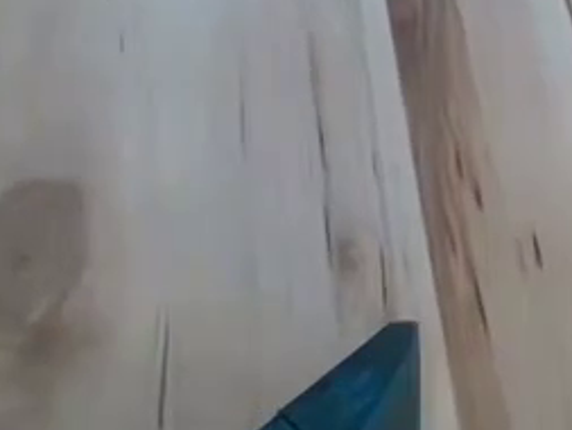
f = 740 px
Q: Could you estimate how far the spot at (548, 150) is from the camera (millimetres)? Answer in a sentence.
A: Relative to the camera, the spot at (548, 150) sits at a depth of 146 mm.
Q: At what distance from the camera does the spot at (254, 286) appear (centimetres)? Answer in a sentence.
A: The camera is separated from the spot at (254, 286) by 12.7 cm.
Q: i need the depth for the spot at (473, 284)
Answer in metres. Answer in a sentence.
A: The spot at (473, 284) is at a depth of 0.131 m.
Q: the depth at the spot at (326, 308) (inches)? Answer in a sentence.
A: The spot at (326, 308) sits 5.0 in from the camera.
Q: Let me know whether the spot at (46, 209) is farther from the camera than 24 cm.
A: no
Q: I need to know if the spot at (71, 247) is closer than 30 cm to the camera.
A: yes
